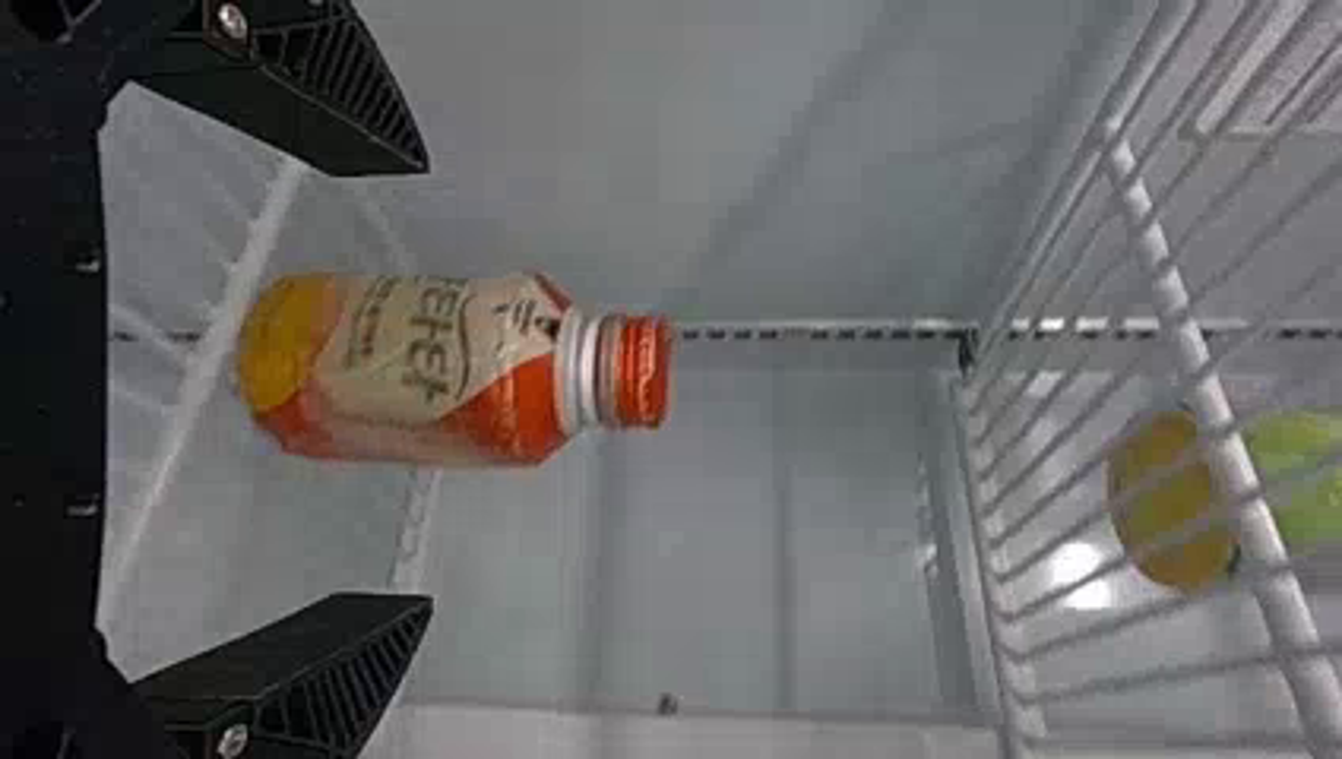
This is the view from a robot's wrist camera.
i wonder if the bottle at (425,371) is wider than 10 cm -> no
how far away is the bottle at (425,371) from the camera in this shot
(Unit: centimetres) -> 20
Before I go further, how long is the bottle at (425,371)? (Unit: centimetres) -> 13
